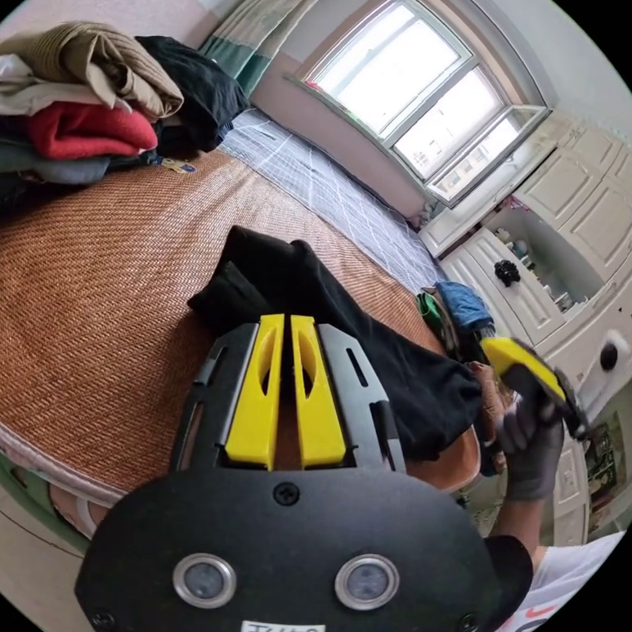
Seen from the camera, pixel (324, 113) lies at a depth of 177.1 cm.
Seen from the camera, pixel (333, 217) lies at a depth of 89.7 cm.
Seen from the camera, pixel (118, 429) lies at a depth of 13.3 cm.
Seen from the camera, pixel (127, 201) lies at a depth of 24.1 cm.
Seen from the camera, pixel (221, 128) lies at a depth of 41.4 cm.
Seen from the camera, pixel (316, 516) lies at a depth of 4.3 cm.
